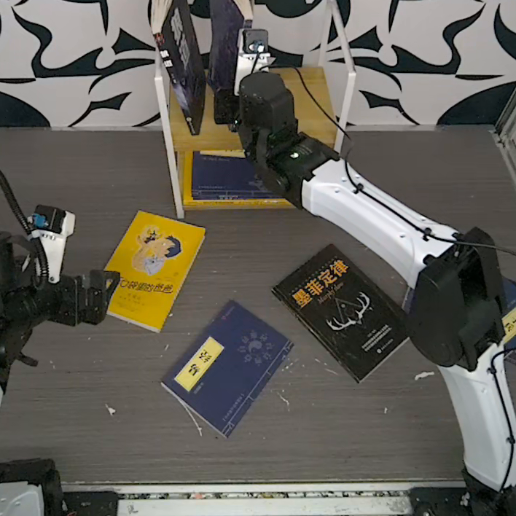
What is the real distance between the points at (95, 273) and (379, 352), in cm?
48.8
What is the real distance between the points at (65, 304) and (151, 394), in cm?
27.2
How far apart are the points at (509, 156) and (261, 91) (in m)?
0.85
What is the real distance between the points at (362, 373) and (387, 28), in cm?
66.5
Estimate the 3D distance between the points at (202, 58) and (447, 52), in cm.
53.0
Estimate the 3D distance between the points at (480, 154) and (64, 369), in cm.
98.4
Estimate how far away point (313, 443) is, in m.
0.83
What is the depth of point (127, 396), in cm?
87.3
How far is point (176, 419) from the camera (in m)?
0.85
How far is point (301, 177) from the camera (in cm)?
66.5
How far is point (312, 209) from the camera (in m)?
0.68
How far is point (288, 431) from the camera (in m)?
0.84
